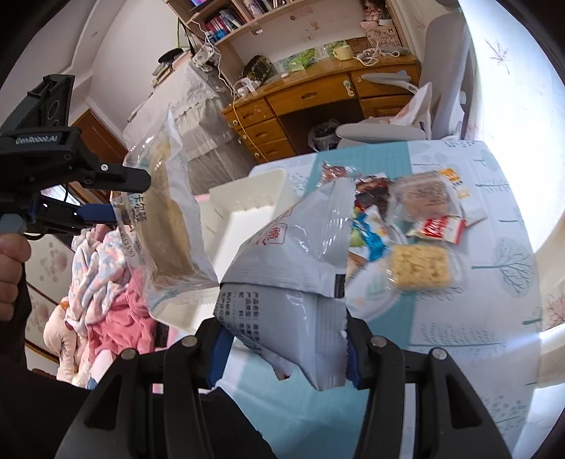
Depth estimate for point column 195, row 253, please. Roughly 14.1 cm.
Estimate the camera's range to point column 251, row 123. About 120.2 cm from the camera.
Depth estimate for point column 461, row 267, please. It's about 23.0 cm away.
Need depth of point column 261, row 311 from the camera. Close to 8.1 cm.
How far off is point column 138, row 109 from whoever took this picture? 146.4 cm, roughly.
